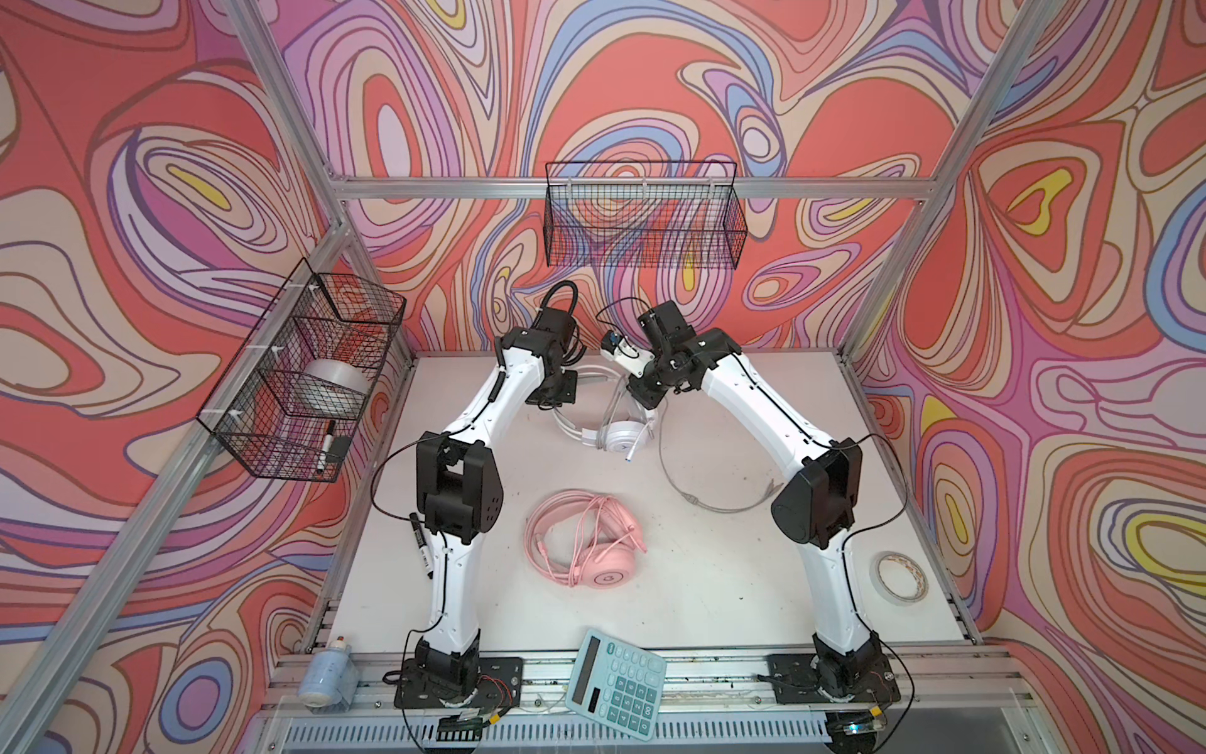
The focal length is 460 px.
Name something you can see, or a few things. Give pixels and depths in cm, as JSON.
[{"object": "pink headphones", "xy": [617, 540], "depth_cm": 77.4}, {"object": "grey tape roll", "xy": [332, 386], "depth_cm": 71.2}]
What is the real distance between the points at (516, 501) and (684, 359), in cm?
50.6
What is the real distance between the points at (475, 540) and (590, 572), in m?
0.271
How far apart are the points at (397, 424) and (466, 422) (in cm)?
60.3
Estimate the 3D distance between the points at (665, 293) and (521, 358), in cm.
60.1
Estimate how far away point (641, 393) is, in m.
0.803
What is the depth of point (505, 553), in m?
0.889
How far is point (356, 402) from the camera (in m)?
0.740
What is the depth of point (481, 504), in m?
0.556
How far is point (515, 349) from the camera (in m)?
0.679
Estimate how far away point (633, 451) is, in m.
0.813
